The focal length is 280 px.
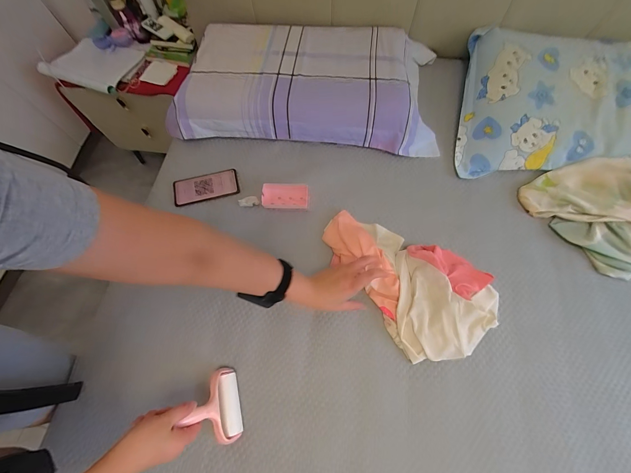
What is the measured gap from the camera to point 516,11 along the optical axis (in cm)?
72.6

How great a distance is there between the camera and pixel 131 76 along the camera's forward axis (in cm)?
90.3

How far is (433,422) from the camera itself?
1.641ft

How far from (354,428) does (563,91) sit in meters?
0.888

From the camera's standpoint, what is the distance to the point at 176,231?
12.70 inches

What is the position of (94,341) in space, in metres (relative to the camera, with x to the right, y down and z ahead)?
(-0.437, 0.208, 0.546)

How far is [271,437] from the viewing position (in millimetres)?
502

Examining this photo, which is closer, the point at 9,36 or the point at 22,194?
the point at 22,194

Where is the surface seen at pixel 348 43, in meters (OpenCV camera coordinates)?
(0.095, -0.545, 0.780)

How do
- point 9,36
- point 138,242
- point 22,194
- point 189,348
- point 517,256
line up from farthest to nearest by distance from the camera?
point 9,36, point 517,256, point 189,348, point 138,242, point 22,194

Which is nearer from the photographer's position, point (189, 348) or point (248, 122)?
point (189, 348)

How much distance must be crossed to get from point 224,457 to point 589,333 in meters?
0.741

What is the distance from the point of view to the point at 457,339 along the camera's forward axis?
529mm

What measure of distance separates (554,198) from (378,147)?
0.422 meters

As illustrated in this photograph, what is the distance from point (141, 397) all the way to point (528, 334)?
76.8 cm

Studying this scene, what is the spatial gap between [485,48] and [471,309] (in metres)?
0.720

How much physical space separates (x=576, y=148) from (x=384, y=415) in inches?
29.20

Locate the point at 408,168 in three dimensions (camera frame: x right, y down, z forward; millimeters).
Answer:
(240, -175, 710)

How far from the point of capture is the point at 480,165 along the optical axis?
0.691 metres

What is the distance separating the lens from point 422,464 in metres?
0.476

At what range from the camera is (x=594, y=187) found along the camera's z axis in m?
0.636

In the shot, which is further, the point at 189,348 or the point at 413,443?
the point at 189,348

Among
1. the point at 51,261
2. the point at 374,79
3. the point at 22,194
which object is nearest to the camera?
the point at 22,194
